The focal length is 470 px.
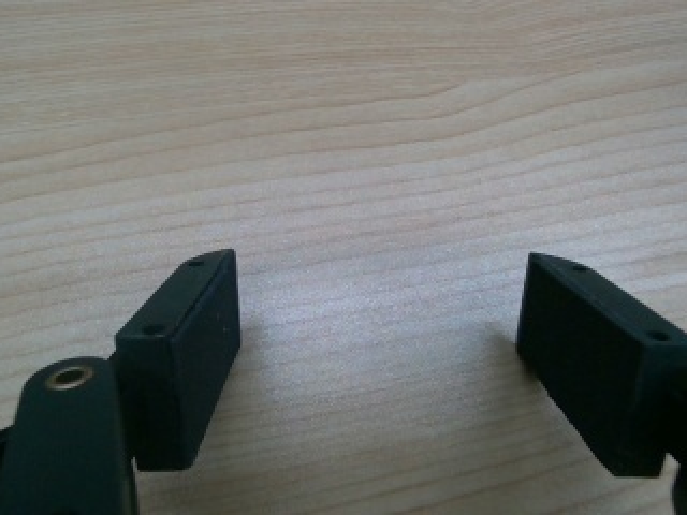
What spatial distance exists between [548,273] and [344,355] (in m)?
0.048

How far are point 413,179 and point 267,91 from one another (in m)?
0.057

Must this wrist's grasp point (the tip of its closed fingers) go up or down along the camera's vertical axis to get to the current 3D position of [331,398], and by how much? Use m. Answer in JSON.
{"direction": "down", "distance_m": 0.023}

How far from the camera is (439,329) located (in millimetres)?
111

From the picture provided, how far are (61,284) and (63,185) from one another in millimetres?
32

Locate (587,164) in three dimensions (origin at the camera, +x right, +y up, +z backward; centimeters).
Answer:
(7.1, 2.7, -13.7)

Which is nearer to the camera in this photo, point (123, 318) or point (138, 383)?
point (138, 383)

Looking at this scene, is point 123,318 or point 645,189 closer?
point 123,318

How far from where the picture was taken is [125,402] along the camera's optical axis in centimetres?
6.6

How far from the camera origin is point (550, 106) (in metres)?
0.148

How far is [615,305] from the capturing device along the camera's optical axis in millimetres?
73

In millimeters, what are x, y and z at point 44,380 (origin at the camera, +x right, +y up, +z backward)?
(-41, -17, -62)

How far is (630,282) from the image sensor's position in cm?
11.8

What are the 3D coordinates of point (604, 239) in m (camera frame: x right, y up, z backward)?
(0.069, 0.005, -0.124)

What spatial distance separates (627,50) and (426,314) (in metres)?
0.127

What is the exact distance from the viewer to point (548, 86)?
6.00 inches

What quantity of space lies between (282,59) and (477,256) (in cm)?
9.4

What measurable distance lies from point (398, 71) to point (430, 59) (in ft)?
0.043

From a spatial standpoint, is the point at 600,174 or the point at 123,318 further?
the point at 600,174

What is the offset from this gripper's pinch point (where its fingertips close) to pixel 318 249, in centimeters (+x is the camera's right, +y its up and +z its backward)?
(-1.4, 1.0, -0.7)

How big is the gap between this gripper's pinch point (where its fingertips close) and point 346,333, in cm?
1.3

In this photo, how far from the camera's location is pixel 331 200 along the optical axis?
0.129 metres

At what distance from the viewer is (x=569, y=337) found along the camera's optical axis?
7.8 centimetres

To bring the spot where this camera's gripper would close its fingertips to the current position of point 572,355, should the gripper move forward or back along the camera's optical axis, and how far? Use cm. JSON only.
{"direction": "back", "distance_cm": 3.6}

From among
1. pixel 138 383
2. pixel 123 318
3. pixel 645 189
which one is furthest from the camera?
pixel 645 189

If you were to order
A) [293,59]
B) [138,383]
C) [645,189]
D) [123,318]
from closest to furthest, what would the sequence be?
[138,383]
[123,318]
[645,189]
[293,59]

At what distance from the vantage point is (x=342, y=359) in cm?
10.7
